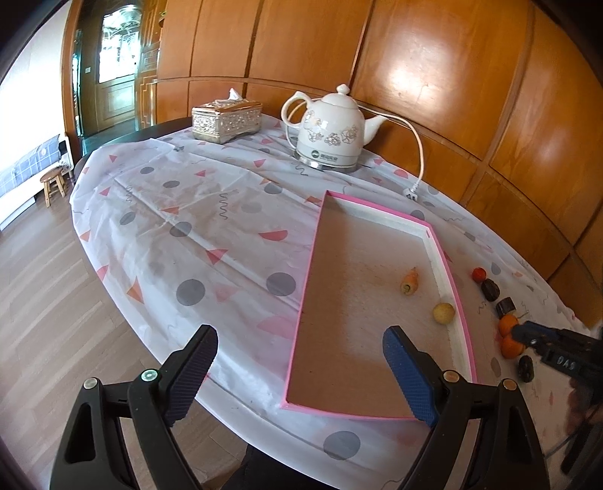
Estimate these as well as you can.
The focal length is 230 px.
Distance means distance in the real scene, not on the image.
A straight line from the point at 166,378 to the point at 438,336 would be 26.7 centimetres long.
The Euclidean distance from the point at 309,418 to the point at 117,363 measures 82.9 centimetres.
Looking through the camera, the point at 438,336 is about 22.5 centimetres away.
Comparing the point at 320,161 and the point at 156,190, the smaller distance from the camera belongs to the point at 156,190.
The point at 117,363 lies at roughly 58.7 centimetres from the camera.
